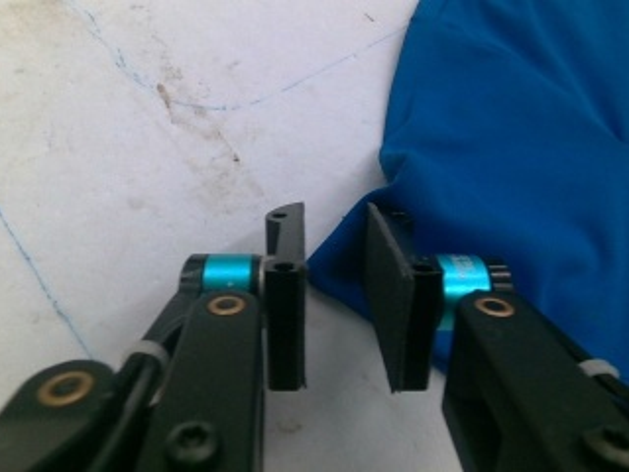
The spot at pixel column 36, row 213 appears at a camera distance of 4.4 in.
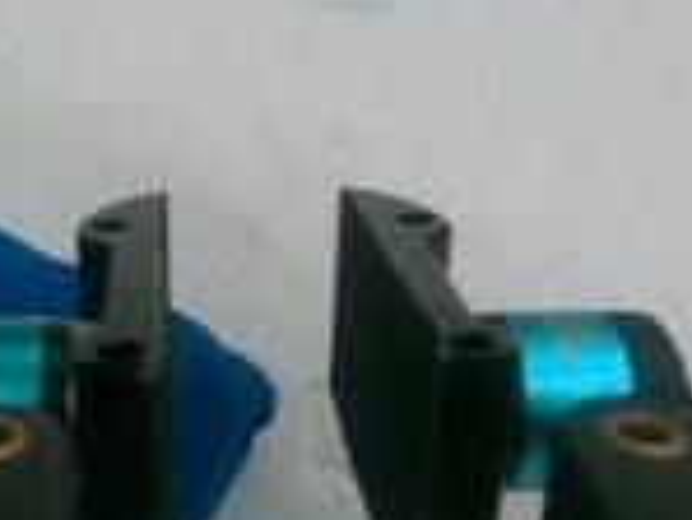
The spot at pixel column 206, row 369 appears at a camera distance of 4.9 in.
